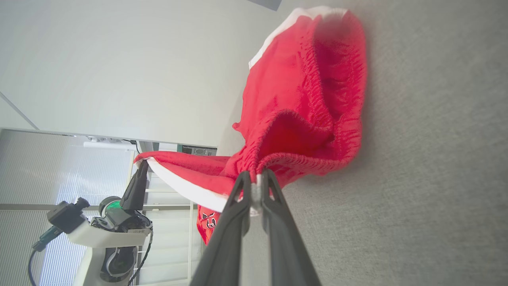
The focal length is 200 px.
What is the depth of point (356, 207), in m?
0.136
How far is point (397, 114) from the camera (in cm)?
11.4
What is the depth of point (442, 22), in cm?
9.6
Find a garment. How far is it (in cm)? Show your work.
Pixel: (299, 126)
Endpoints: (196, 202), (364, 47)
Apparent size = √((364 − 196)² + (202 − 47)²) = 229 px
Real size ≈ 16.7 cm
Depth = focal length × real size ÷ apparent size = 200 × 16.7 ÷ 229 = 14.6 cm
